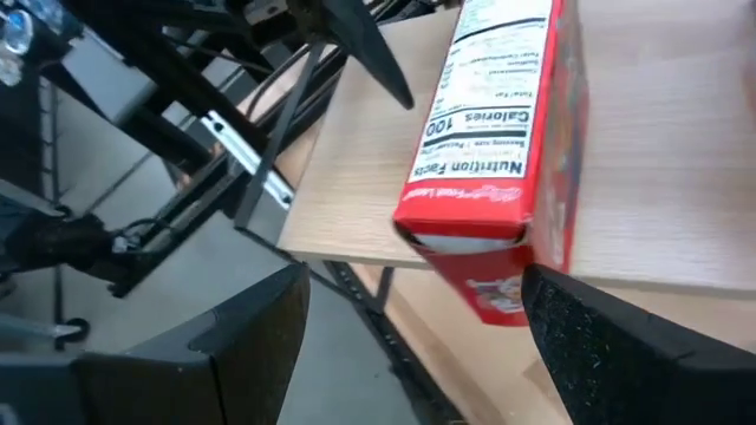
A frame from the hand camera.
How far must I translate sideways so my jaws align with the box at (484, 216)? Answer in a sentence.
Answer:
To be in line with the box at (484, 216), the fingertips should slide 0.6 inches right.
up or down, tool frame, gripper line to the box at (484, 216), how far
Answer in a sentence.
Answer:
In the tool frame, the up-or-down offset from the tool line to the box at (484, 216) is 0.8 inches up.
